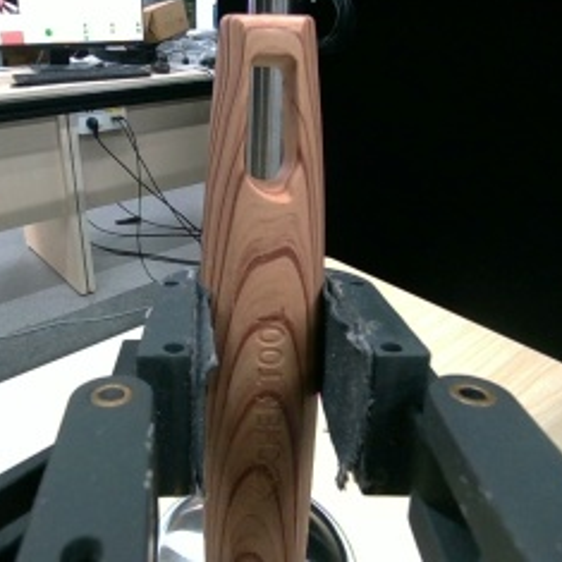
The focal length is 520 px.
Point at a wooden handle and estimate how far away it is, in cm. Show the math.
Pixel: (261, 269)
Opposite edges: (209, 288), (319, 288)
Span in pixels = 319 - 209 = 110 px
True span ≈ 2.0 cm
Depth = focal length × true span / span in pixels = 520 × 2.0 / 110 = 9.5 cm
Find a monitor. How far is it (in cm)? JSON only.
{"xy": [63, 20], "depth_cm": 190.2}
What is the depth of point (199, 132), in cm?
202.7
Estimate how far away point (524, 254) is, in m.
1.203
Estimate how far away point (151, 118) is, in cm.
188.0
